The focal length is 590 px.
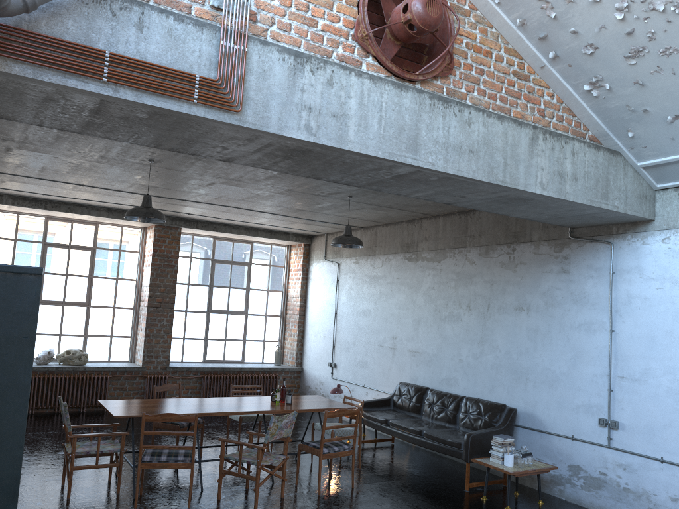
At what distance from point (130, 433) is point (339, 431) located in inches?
145

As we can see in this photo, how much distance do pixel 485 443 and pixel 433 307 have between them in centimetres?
275

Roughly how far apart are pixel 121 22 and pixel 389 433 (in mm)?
6989

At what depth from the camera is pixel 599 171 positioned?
622 cm

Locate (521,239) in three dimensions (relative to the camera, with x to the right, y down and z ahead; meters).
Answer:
(2.59, -0.21, 8.36)

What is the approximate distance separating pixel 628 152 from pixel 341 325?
7.15 metres

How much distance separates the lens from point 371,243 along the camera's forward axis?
1163 centimetres

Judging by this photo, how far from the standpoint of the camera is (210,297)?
13337 millimetres

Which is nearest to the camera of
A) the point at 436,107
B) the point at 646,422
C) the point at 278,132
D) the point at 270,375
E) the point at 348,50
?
the point at 278,132

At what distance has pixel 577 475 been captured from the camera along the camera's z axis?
284 inches

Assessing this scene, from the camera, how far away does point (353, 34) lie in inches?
189

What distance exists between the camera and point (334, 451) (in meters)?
7.11

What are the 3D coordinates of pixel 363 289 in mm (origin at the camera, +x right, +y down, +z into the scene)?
(482, 693, 11704)

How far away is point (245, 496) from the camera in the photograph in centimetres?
673

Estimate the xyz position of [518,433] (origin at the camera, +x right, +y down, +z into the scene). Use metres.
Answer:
(2.45, 2.45, 8.06)

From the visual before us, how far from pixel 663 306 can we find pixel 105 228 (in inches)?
406

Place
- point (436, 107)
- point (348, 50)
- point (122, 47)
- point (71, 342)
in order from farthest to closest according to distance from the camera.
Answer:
point (71, 342) → point (436, 107) → point (348, 50) → point (122, 47)

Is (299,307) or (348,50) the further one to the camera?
(299,307)

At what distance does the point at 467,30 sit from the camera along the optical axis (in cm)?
547

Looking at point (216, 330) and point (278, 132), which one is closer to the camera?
point (278, 132)

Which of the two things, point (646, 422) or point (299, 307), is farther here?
point (299, 307)

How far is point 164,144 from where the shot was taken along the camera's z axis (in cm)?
477

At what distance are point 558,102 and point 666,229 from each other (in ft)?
6.45
